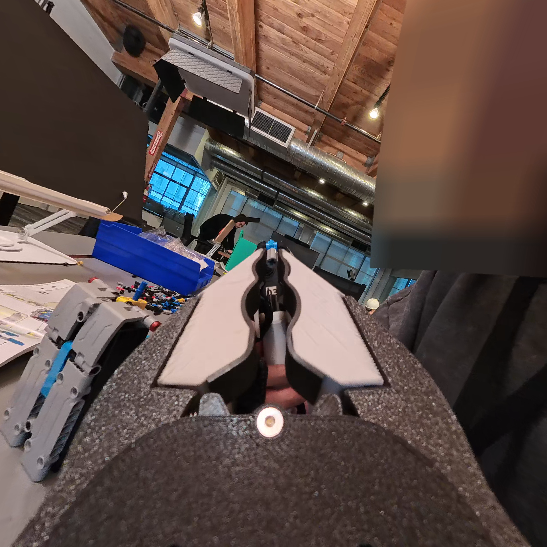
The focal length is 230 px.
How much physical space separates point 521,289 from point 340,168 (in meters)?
3.976

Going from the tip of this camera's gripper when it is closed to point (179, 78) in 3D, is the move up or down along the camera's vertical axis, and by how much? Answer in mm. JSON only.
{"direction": "up", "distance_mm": 673}

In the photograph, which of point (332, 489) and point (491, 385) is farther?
point (491, 385)

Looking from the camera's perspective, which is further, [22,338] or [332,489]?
[22,338]

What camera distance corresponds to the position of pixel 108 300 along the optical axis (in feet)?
0.537

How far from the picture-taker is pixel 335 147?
427.5cm

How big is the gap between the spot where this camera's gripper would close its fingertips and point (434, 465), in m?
0.123

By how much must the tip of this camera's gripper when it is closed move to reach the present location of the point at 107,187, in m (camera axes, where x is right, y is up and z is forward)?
(-0.366, 0.176, 0.355)

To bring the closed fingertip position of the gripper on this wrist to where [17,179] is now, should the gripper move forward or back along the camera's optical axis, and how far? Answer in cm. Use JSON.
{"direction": "forward", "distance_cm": 18.2}

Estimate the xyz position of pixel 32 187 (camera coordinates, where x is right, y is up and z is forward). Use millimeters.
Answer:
(-373, 134, 355)

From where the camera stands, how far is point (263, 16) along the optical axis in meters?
2.698

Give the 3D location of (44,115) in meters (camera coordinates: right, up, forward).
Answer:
(-0.377, 0.260, 0.378)

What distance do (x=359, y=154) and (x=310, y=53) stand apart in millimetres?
1883

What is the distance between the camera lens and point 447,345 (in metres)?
0.271

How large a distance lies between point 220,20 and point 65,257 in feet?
13.358

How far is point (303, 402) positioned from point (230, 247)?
306.1 centimetres

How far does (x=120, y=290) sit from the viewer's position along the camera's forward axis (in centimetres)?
47.3

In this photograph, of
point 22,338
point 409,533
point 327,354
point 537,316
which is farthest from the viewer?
point 22,338

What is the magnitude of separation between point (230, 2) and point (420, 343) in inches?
139.14

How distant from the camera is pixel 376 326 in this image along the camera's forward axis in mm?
81

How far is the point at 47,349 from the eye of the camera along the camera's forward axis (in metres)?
0.156

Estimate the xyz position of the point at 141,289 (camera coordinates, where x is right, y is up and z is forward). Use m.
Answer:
(-0.104, -0.012, 0.181)

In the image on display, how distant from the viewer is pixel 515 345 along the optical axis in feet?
0.661

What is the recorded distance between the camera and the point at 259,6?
2601 millimetres

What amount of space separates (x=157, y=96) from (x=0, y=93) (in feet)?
1.909

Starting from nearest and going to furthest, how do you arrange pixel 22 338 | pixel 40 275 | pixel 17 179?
1. pixel 22 338
2. pixel 17 179
3. pixel 40 275
